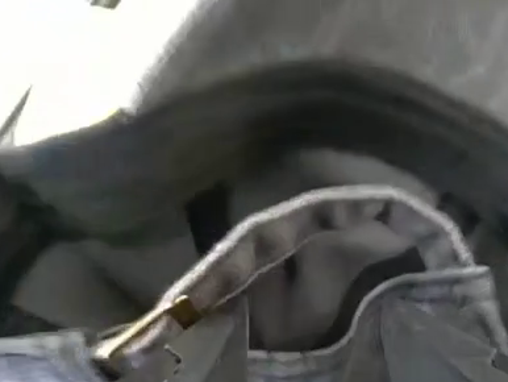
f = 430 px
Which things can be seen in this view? The view contains pale fabric with stitched edges, a small gold-coloured piece, grey gripper fingers and a grey surface behind them.
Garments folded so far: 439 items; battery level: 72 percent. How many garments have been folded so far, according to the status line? 439 items
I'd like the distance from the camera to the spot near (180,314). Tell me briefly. Somewhere near 9.1 cm.
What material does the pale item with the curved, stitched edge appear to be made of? Fabric, possibly denim
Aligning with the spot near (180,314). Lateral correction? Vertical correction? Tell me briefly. 3.2 cm left and 1.0 cm up, then it's aligned.
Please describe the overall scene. The image is a blurry close-up of a light-coloured cloth item with a raised, curved edge, seen from a camera near a gripper. Parts of the grey gripper appear along the bottom. A greyish surface lies behind the cloth, and a very bright area fills the upper left.
